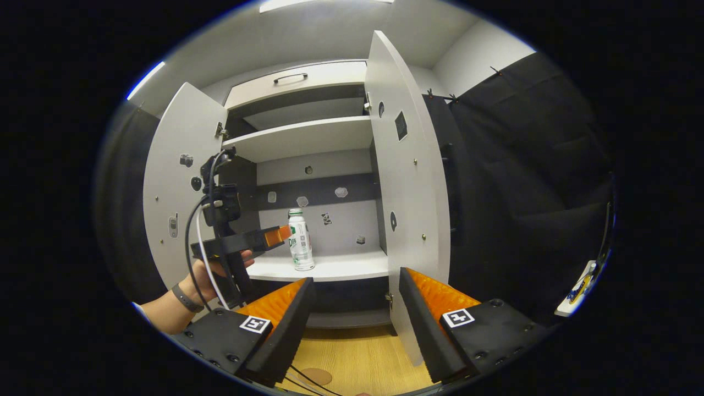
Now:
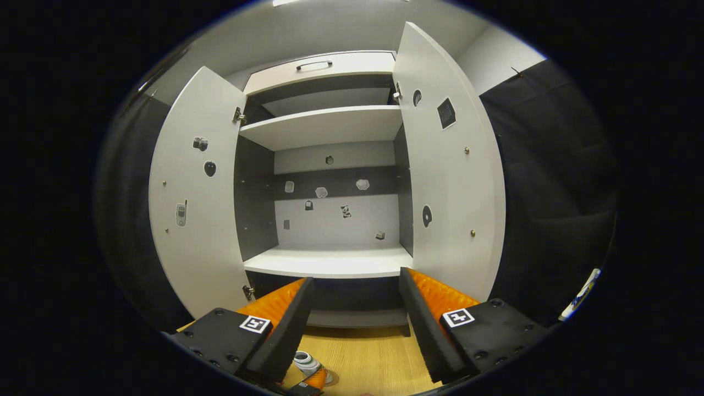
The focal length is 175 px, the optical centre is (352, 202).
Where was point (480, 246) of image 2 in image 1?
[429, 249]
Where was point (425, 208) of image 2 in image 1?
[392, 214]
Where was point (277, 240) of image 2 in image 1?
[263, 248]
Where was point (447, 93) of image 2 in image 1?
[401, 107]
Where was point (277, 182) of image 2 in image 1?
[260, 193]
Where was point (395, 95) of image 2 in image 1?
[366, 106]
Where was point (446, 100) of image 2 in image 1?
[401, 113]
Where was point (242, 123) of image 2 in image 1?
[224, 138]
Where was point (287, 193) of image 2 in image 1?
[270, 203]
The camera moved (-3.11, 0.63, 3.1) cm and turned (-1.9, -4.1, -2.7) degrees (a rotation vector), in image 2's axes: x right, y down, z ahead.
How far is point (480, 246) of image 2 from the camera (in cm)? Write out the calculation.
Match in image 1: (429, 249)
Lens distortion: too large to triangulate
Depth ≈ 13.1 cm
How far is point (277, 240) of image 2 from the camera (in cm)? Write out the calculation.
Match in image 1: (263, 248)
Lens distortion: too large to triangulate
Depth ≈ 69.6 cm
